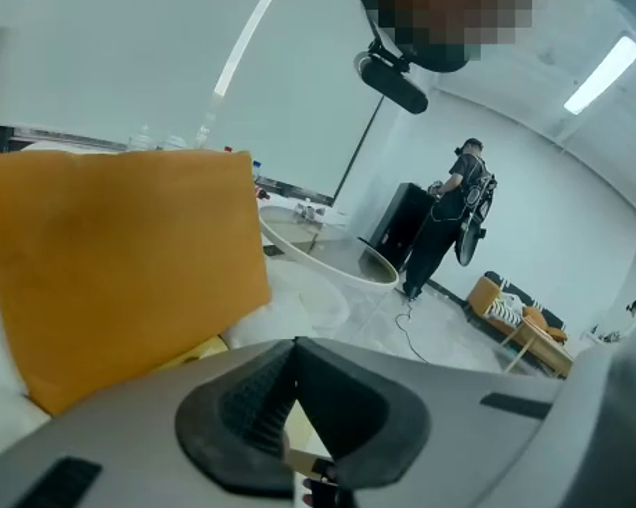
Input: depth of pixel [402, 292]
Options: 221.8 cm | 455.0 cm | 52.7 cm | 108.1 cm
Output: 221.8 cm
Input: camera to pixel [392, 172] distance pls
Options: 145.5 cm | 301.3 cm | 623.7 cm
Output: 301.3 cm
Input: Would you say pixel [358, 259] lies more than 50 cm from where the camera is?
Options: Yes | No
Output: Yes
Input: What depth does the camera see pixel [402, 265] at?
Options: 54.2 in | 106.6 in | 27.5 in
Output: 106.6 in
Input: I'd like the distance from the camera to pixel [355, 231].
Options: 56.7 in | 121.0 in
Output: 121.0 in
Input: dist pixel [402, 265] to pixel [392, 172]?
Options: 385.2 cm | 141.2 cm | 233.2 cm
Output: 141.2 cm
